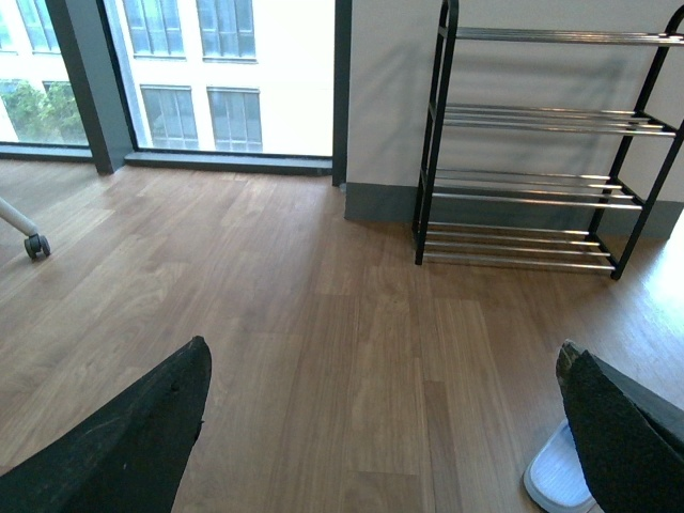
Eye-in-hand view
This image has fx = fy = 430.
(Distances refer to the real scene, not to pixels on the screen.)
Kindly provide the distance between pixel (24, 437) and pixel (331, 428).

Roughly 46.6 cm.

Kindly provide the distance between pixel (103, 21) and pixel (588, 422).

Roughly 189.3 cm.

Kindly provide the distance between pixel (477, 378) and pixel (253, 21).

Roughly 143.9 cm.

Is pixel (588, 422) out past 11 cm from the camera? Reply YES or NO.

NO

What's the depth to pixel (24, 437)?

The camera is 64.0 cm from pixel (24, 437).

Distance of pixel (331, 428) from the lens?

65.9 cm.

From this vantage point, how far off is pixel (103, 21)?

About 149.8 cm from the camera.

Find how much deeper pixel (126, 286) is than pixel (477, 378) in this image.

24.1 cm farther.

